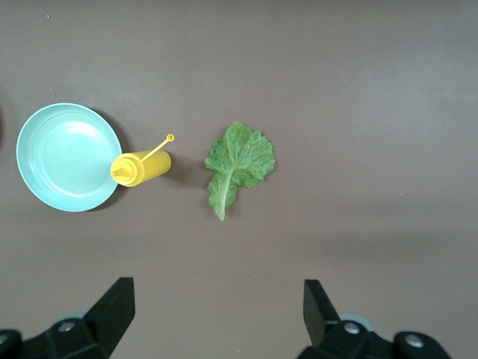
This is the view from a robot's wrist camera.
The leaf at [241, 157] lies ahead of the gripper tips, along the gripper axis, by 0.37 metres.
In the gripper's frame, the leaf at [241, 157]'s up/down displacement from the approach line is 0.06 metres up.
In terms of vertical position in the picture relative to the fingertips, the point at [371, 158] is further up.
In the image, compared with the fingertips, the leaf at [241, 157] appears higher.
